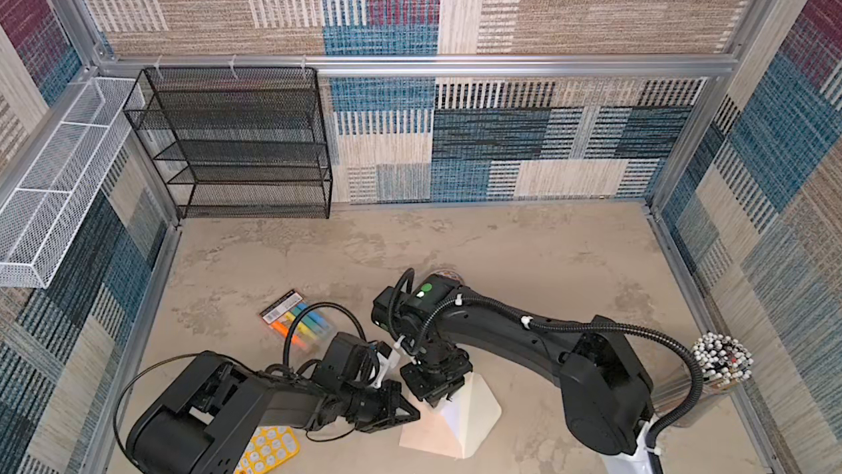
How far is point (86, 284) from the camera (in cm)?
92.5
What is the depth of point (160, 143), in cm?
110.3
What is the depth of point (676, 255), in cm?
118.2
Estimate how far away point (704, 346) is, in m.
0.778
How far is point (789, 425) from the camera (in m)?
0.865
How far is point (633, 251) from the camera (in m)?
1.136
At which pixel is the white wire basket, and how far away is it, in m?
(22, 246), 0.711 m
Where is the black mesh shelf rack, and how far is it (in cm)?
(226, 142), 111.2 cm
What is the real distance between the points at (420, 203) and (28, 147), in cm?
79.3
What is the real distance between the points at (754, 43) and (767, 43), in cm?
3.5
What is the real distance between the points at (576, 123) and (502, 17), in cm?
31.2
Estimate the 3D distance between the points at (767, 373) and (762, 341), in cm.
5.6
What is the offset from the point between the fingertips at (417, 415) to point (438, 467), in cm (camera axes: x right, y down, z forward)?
3.4, 7.3, -4.6
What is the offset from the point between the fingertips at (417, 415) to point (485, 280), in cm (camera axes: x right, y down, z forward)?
15.4, -23.1, 18.4
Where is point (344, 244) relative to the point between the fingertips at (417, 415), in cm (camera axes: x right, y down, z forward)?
-15.6, -31.0, 26.1
